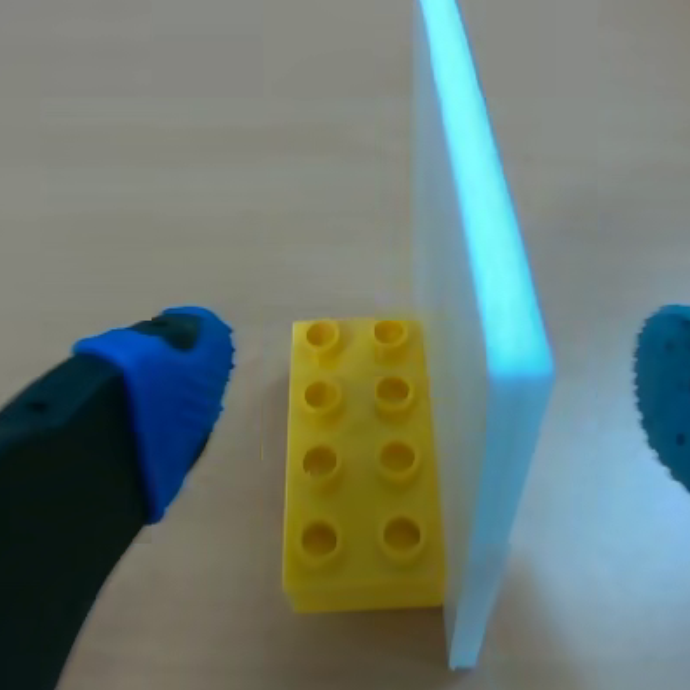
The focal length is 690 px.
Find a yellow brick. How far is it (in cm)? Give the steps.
Pixel: (361, 459)
Edges: (363, 317), (363, 608)
Span in the image = 608 - 317 = 291 px
Real span ≈ 6.5 cm
Depth = focal length × real span / span in the image = 690 × 6.5 / 291 = 15.4 cm
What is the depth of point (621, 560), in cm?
15.3
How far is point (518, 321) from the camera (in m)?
0.07
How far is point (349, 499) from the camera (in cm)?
13.7
